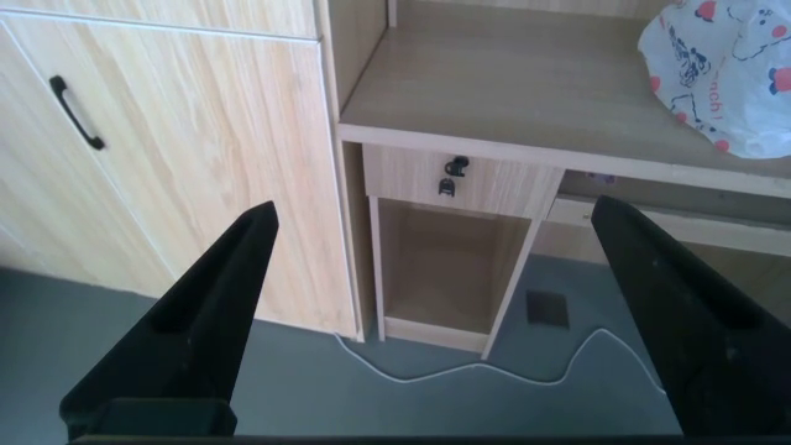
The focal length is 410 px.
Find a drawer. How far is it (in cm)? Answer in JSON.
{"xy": [503, 187], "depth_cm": 60.3}
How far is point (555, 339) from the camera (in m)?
1.077
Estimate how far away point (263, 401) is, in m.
0.965
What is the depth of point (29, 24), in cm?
54.0
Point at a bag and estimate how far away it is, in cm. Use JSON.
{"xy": [714, 43], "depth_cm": 49.2}
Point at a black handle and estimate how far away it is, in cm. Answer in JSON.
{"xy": [56, 82], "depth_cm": 58.7}
